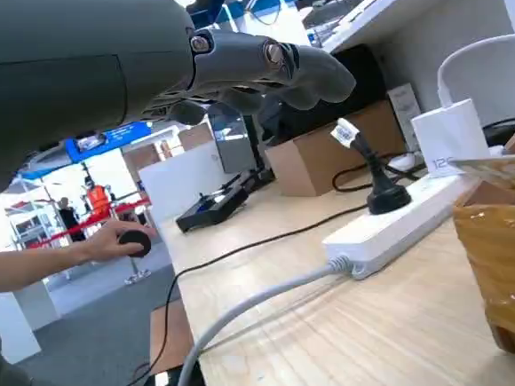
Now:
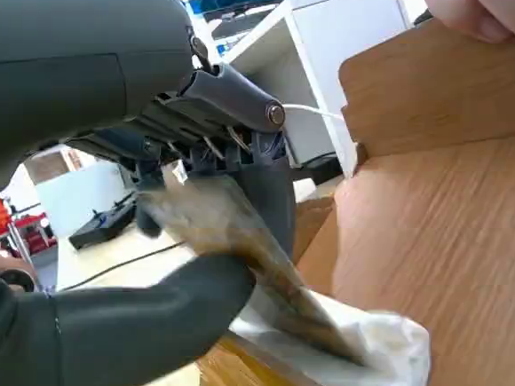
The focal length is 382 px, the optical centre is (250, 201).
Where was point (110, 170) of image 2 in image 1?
[209, 156]
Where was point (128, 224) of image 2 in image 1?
[237, 208]
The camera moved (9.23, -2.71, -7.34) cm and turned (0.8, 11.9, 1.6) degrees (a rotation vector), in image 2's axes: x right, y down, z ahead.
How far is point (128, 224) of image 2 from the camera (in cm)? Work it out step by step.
Match in image 1: (237, 208)
Lens distortion: small
With the camera's turn undone = (237, 208) rotated by (-0.8, -11.9, -1.6) degrees = (156, 215)
Shift in x = 156 − 128 = 28 px
Pixels from centre = 156 − 250 = -94 px
Depth = (focal length × move right − pixels from centre × move ahead) / shift = (382 × 9.23 − (-94) × (-7.34)) / 28 = (3525.86 − 689.96) / 28 = 2835.9 / 28 = 101.3 cm
